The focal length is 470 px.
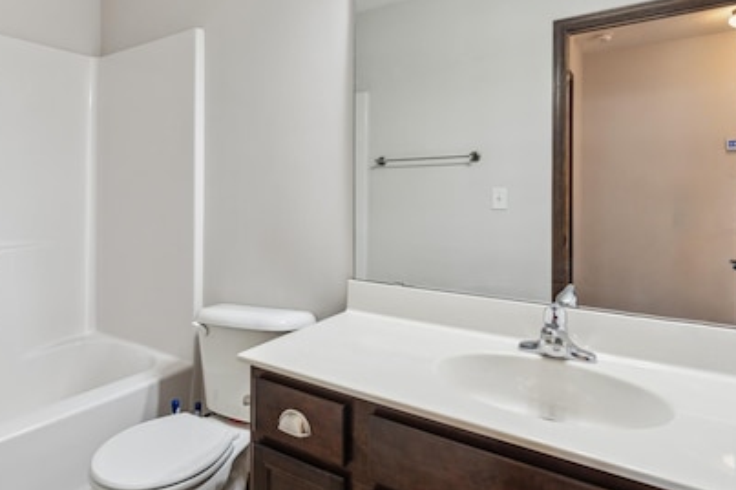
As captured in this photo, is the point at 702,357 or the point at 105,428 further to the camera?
the point at 105,428

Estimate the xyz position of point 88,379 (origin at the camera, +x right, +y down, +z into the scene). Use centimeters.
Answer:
(-139, 67, 220)

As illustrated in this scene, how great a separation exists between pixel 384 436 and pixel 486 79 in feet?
3.37

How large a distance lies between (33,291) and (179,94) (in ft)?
3.89

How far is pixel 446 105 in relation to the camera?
4.92ft

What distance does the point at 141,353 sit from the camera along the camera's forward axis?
2083 mm

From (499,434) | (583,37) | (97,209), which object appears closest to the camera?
(499,434)

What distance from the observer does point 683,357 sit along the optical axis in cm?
122

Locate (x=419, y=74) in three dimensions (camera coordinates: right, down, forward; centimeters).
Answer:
(15, -55, 152)

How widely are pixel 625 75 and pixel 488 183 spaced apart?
0.42 metres

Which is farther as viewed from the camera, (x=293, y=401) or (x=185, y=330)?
(x=185, y=330)

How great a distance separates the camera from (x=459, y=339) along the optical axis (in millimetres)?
1365

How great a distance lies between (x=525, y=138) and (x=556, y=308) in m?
0.48

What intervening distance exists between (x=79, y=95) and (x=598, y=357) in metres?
2.45

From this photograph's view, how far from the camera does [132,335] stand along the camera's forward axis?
2.18 meters

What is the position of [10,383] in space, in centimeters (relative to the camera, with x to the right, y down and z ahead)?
(-163, 63, 196)

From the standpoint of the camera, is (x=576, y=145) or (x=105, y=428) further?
(x=105, y=428)

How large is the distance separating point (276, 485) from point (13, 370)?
1.65 meters

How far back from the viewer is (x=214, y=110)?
1.89 metres

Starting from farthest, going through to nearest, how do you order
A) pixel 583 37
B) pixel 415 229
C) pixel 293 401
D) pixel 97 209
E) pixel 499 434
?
1. pixel 97 209
2. pixel 415 229
3. pixel 583 37
4. pixel 293 401
5. pixel 499 434

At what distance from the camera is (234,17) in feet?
5.97

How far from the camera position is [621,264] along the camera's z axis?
1316 mm

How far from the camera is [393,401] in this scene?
96 cm
